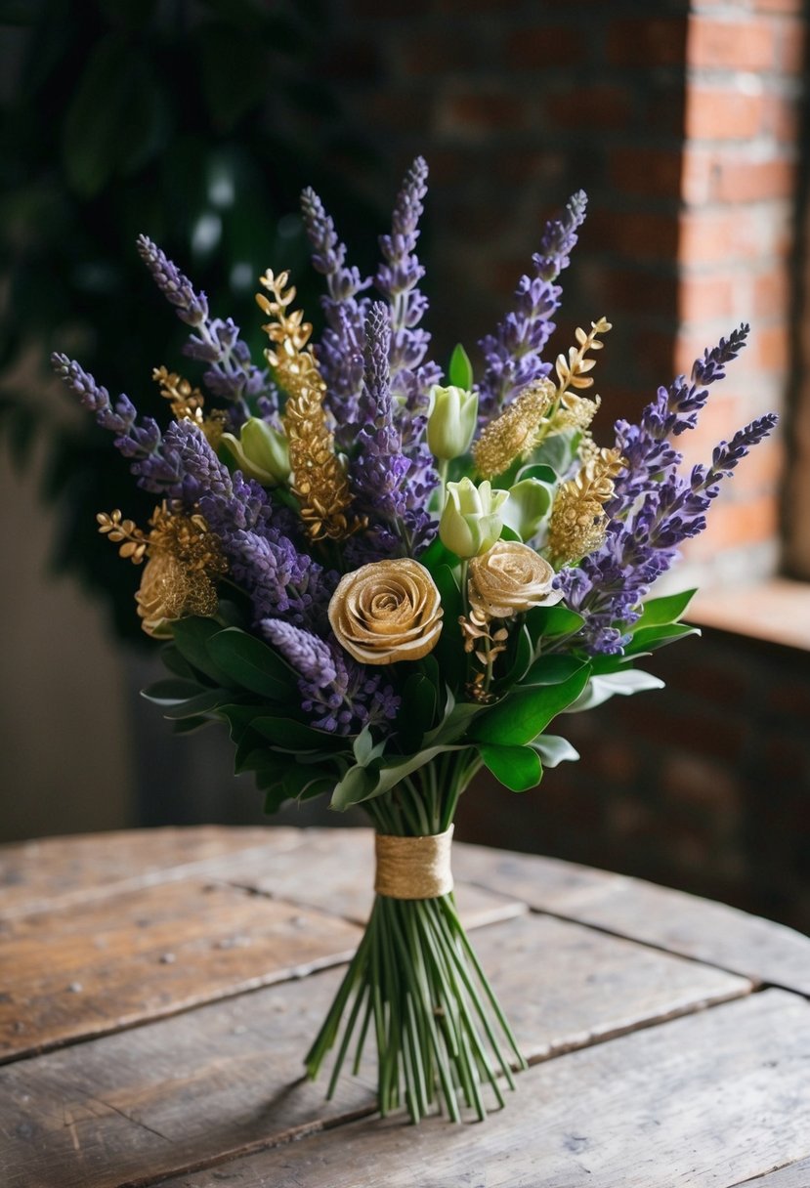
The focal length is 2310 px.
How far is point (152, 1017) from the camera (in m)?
1.15
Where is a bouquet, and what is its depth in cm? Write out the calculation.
Position in the image: (403, 586)
Opposite edges: (409, 172), (424, 1114)
Apparent span = √((424 - 409)² + (1114 - 172)²) = 942 px
True span ≈ 40.5 cm
Distance = focal length · true span / apparent span = 2310 · 40.5 / 942 = 99.3 cm
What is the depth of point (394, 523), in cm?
98.2
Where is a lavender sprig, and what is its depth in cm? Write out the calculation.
Position in the image: (339, 318)
Opposite edges: (313, 190), (351, 442)
Apparent span = √((351 - 313)² + (442 - 190)²) = 255 px
True span ≈ 11.3 cm
Distance = focal length · true span / apparent span = 2310 · 11.3 / 255 = 102.4 cm
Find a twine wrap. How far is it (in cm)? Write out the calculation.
Position in the image: (413, 867)
Opposite edges: (376, 869), (449, 863)
Apparent span = √((449 - 376)² + (869 - 863)²) = 73 px
True span ≈ 3.3 cm
Distance = focal length · true span / apparent span = 2310 · 3.3 / 73 = 104.4 cm
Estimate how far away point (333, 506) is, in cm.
99.2
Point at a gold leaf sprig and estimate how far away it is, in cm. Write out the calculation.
Position in the image: (307, 417)
Opposite edges: (269, 270), (332, 538)
Apparent span = √((332 - 269)² + (538 - 270)²) = 275 px
True span ≈ 11.9 cm
Distance = focal length · true span / apparent span = 2310 · 11.9 / 275 = 100.0 cm
